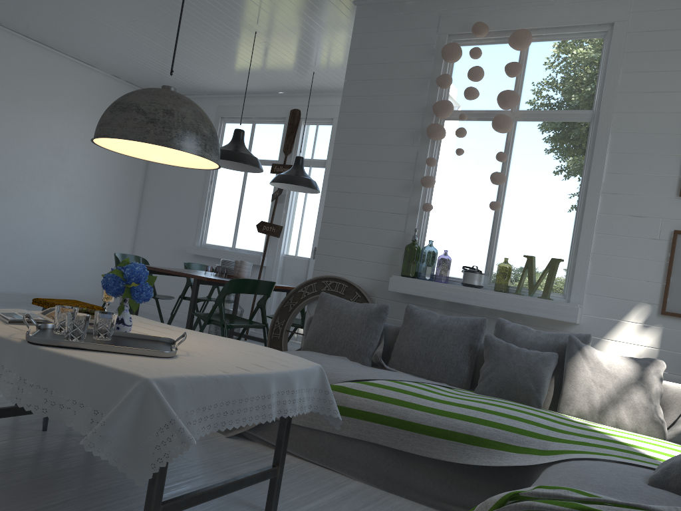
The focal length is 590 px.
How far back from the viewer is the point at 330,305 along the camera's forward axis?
466 centimetres

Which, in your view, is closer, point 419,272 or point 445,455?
point 445,455

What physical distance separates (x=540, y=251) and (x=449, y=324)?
37.4 inches

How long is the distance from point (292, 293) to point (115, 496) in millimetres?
2939

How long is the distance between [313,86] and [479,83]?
3812 millimetres

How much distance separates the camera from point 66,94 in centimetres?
873

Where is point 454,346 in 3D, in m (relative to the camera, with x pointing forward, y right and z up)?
(4.14, 0.80, -0.57)

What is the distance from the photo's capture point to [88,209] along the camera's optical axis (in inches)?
366

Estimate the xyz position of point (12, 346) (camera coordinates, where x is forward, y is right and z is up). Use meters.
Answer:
(2.29, -1.27, -0.31)

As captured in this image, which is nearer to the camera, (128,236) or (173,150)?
(173,150)

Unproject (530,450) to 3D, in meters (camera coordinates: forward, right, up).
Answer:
(3.00, 0.96, -0.94)

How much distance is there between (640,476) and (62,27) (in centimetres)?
796

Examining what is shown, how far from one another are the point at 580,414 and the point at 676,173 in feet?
5.96

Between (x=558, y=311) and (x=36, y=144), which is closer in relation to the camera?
(x=558, y=311)

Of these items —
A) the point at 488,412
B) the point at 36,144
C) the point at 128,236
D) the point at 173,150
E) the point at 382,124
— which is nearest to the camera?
the point at 173,150

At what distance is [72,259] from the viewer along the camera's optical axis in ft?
30.1

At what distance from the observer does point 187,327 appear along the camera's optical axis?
18.5 ft

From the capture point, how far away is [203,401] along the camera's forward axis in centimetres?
223

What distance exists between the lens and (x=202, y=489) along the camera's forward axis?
235 centimetres

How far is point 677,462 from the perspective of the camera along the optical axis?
2332 mm

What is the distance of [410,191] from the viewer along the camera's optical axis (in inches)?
198

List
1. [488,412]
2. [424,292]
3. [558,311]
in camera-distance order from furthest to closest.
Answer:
[424,292]
[558,311]
[488,412]

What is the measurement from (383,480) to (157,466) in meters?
1.62
